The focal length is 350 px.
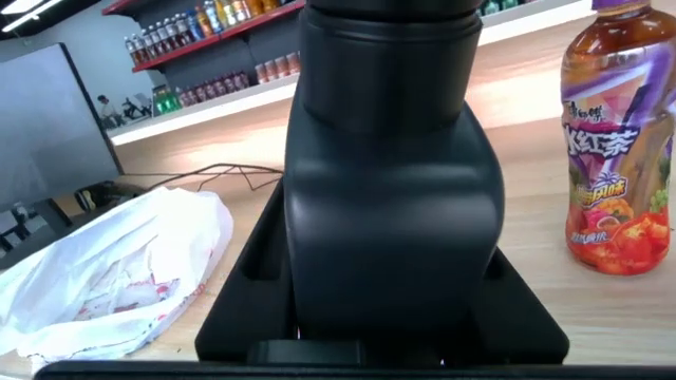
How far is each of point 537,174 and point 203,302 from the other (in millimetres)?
444

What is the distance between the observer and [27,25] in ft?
13.355

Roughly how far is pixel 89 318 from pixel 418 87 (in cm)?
58.3

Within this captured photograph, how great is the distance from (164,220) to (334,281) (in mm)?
547

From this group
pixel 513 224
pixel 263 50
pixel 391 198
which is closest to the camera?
pixel 391 198

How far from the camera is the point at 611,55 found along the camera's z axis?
21.3 centimetres

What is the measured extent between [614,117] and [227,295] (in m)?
0.256

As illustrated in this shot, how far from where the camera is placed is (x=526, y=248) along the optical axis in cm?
34.1

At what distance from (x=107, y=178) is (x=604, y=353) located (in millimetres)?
872

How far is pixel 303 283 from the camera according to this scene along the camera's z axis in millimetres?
66

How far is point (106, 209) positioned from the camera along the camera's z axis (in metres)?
0.880

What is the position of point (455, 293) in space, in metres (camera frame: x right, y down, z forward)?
(0.023, 0.020, 0.068)

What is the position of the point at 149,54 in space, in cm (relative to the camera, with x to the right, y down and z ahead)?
(-119.0, -87.0, 220.5)

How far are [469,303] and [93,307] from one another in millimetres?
593

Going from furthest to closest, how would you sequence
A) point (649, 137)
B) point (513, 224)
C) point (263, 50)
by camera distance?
point (263, 50), point (513, 224), point (649, 137)

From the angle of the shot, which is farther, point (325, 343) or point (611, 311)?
point (611, 311)

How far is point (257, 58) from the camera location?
2.167 m

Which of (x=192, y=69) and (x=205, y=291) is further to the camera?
(x=192, y=69)

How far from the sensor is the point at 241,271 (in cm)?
8.2

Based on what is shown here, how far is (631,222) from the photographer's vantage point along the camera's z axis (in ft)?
0.847

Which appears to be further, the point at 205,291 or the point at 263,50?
the point at 263,50

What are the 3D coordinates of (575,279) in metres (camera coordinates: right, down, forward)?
(0.201, 0.074, 0.295)

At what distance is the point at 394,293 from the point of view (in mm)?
67
